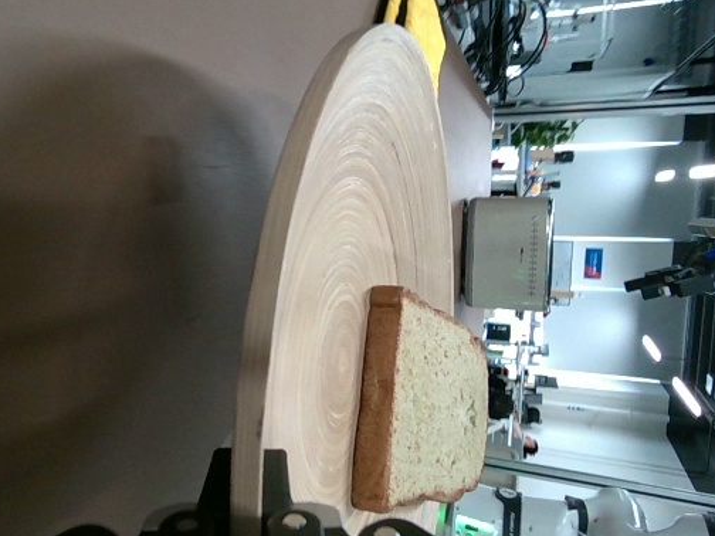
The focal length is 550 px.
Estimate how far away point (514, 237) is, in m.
1.154
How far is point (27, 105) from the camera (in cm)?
17.2
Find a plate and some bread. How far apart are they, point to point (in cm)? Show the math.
Plate: pixel (353, 253), depth ~ 26.8 cm
Bread: pixel (430, 416), depth ~ 30.9 cm
Difference in the image plane ~ 10.3 cm
Depth difference = 30.9 - 26.8 = 4.1 cm
Total distance = sqrt(difference in the image plane**2 + depth difference**2) = sqrt(10.3**2 + 4.1**2) = 11.1 cm
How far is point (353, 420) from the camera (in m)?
0.276
